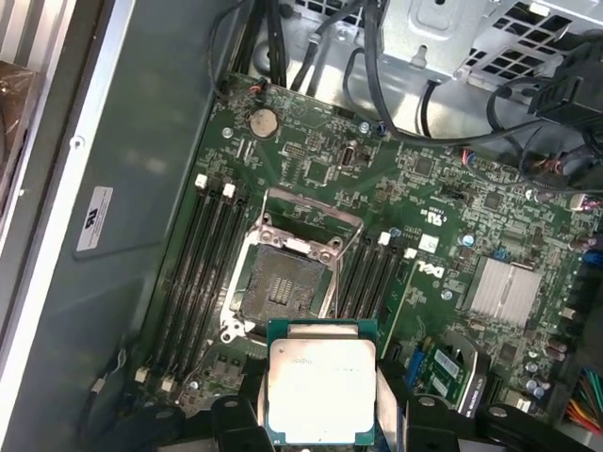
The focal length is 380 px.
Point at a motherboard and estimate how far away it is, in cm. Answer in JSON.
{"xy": [313, 216], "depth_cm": 28.1}
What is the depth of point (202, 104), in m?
0.260
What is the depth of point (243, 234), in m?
0.280
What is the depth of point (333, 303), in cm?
28.3
